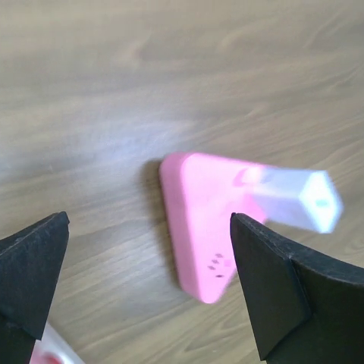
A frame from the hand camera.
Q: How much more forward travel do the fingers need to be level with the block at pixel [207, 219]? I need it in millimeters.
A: 52mm
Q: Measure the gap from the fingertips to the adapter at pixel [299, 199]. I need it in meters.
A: 0.142m
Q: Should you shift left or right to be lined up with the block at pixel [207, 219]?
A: Right
